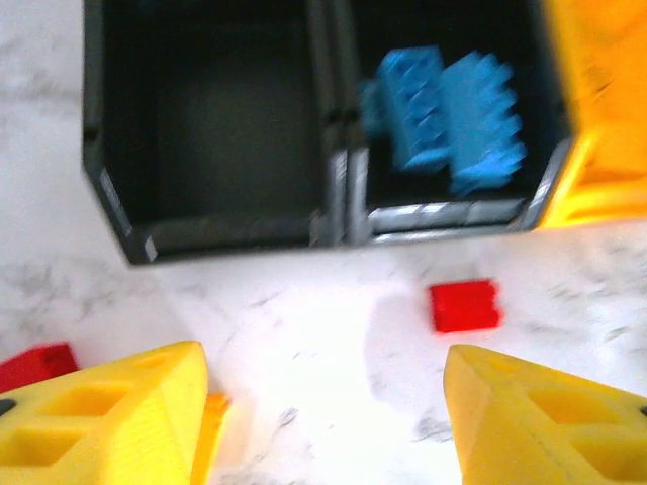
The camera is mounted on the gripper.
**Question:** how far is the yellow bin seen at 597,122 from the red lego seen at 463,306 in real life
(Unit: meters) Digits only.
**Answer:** 0.122

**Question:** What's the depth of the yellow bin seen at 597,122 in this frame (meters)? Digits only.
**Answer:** 0.200

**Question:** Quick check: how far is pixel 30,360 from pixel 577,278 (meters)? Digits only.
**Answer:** 0.336

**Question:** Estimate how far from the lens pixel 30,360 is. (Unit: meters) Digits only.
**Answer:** 0.205

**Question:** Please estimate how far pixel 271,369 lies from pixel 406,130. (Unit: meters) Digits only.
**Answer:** 0.164

